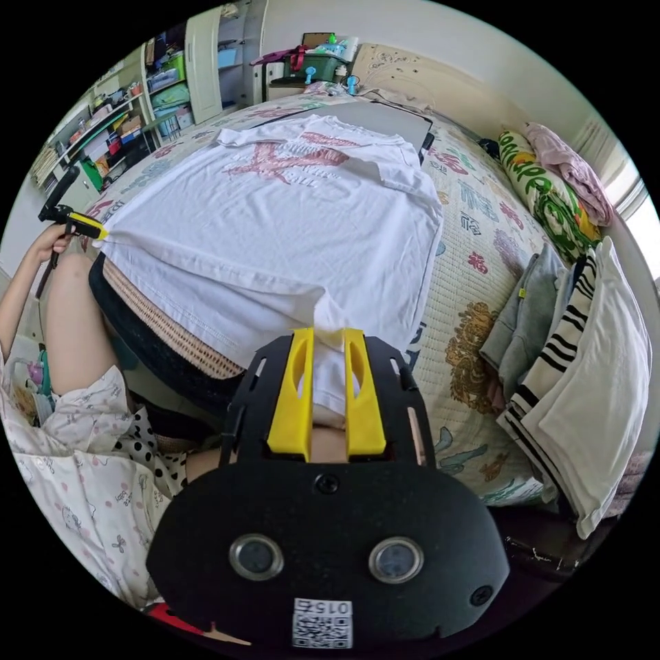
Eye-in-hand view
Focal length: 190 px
In this photo, of the spot at pixel (348, 202) and the spot at pixel (430, 368), the one closer to the camera is the spot at pixel (430, 368).
A string stretched from the spot at pixel (343, 302) to the spot at pixel (348, 202) would measure 9.3 inches.
Measured from the camera, the spot at pixel (295, 275) is 11.7 inches away.
The spot at pixel (254, 327) sits 10.8 inches from the camera.
